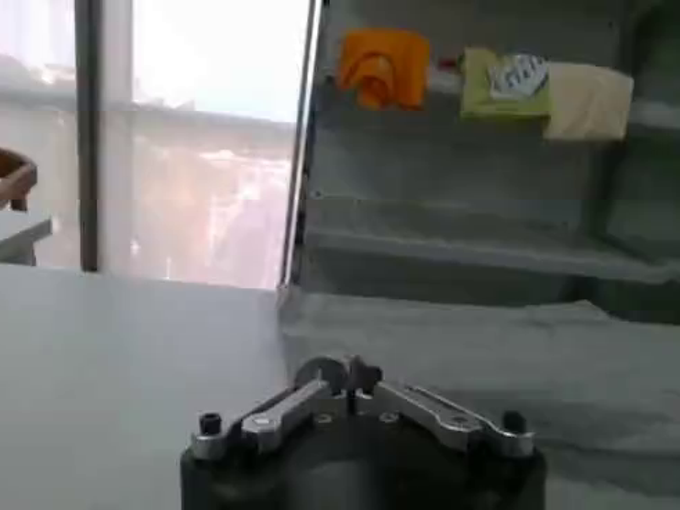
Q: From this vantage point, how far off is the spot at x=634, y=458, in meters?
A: 0.295
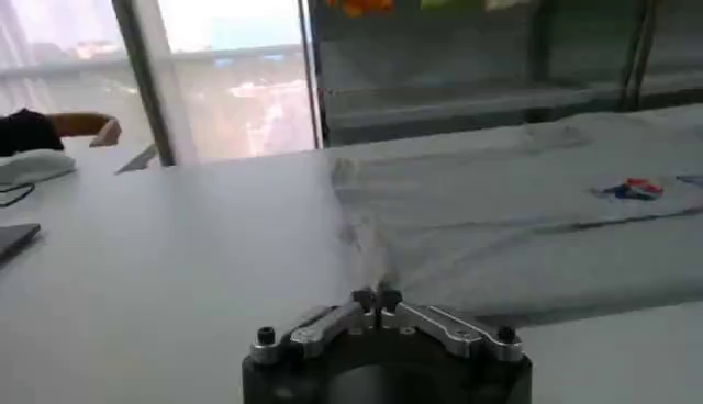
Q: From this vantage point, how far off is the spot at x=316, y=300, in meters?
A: 0.251
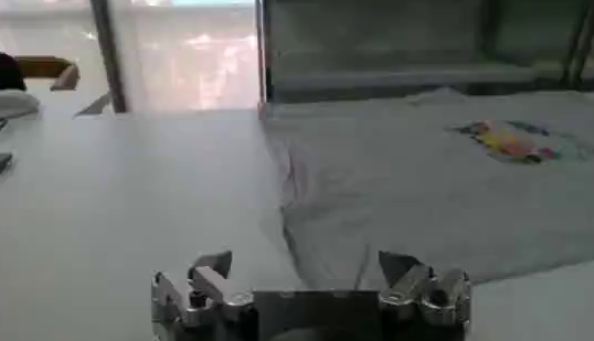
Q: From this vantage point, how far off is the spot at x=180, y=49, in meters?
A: 1.640
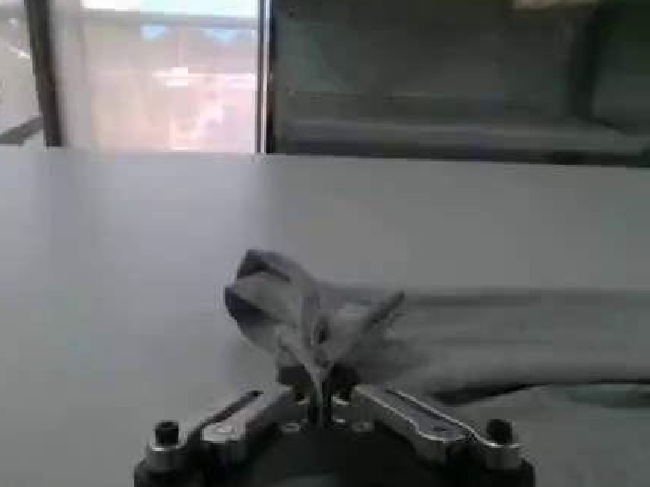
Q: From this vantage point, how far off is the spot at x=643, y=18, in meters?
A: 1.310
